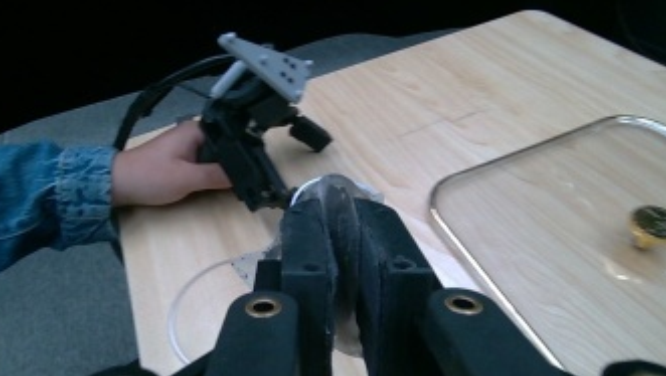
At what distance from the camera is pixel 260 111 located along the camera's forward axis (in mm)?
341

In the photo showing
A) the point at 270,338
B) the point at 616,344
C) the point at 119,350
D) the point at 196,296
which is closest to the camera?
the point at 270,338

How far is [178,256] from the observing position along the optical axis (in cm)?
36.6

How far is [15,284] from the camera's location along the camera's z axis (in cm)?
112.7

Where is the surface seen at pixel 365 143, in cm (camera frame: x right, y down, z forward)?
(3.2, -4.5, 45.7)

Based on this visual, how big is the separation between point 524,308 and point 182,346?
24.6 cm

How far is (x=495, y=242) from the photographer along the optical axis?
0.36m

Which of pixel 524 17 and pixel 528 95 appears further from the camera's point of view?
pixel 524 17

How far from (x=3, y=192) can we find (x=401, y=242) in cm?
37.2

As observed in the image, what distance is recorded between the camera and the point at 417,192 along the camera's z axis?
1.321 feet

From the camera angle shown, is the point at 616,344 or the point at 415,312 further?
the point at 616,344

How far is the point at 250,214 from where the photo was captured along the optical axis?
396mm

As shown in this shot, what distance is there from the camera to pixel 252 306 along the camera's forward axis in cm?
6.8

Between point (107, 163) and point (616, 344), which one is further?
point (107, 163)

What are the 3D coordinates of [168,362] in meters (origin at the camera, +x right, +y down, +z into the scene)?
(-0.117, 0.124, 0.298)

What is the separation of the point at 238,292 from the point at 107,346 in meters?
0.85

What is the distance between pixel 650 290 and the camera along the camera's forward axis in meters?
0.32

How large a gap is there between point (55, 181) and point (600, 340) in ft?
1.38

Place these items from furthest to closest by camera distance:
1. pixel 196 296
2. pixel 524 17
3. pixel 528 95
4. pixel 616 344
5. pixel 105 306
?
1. pixel 105 306
2. pixel 524 17
3. pixel 528 95
4. pixel 196 296
5. pixel 616 344

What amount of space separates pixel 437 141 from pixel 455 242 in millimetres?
131

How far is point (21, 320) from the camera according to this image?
3.434 feet

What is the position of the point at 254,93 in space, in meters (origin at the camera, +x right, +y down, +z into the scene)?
(-0.059, -0.070, 0.325)

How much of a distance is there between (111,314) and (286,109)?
0.95 metres
